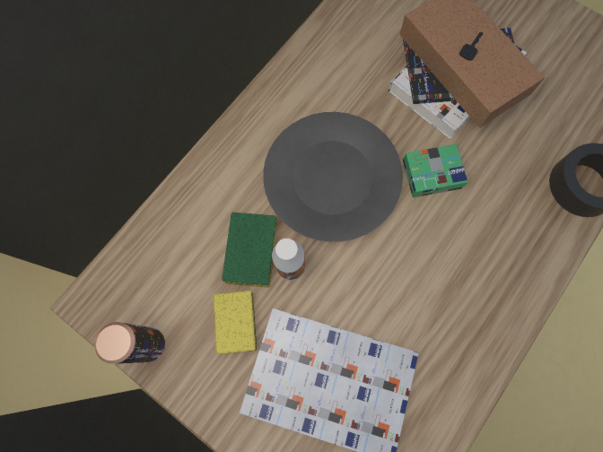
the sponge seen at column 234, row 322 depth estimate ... 71.1cm
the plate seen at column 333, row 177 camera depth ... 79.3cm
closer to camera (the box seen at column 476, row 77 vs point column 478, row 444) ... the box seen at column 476, row 77
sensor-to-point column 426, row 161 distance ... 76.7cm
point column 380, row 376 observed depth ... 69.2cm
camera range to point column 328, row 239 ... 75.0cm
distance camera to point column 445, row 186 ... 75.7cm
